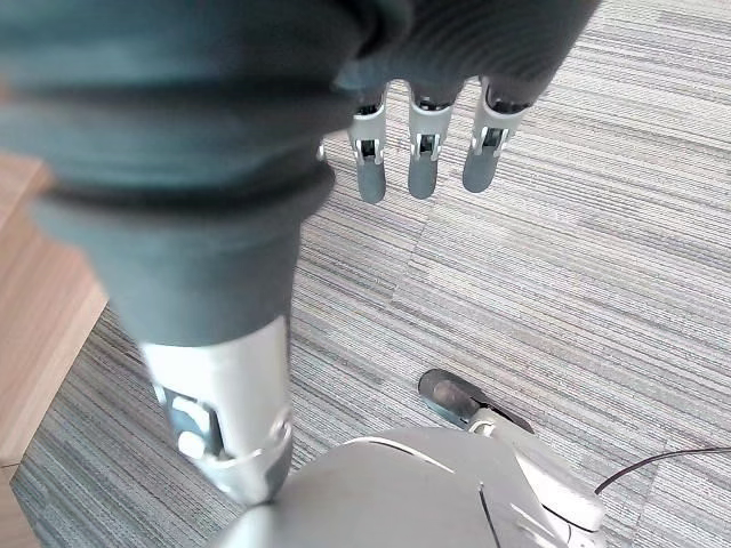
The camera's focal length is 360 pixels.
<question>How much distance lies between the surface at x=302, y=293 and the surface at x=272, y=328, point to point? Tell me briefly.</question>
<answer>~652 millimeters</answer>
<question>How much distance lies between the surface at x=647, y=241 and the surface at x=409, y=264, point to point? Tell me briefly.</question>
<answer>~382 millimeters</answer>
<question>How much distance lies between the surface at x=533, y=187 and the surface at x=352, y=467, point to point? Tell me briefly.</question>
<answer>~674 millimeters</answer>
<question>Is the surface at x=352, y=467 located more distant from the camera compared to the surface at x=533, y=187? Reply YES or NO.</question>
<answer>NO</answer>
<question>Tell me the distance from the viewpoint to the surface at x=340, y=346. Answer in a sentence.</question>
<answer>That's 664 millimeters.</answer>
<question>So how far away from us is the surface at x=647, y=241 in this picture? Tell me briefly.</question>
<answer>Around 587 millimeters.</answer>
<question>The surface at x=272, y=328 — depth? Tell me briefly.</question>
<answer>Depth: 67 millimeters.</answer>
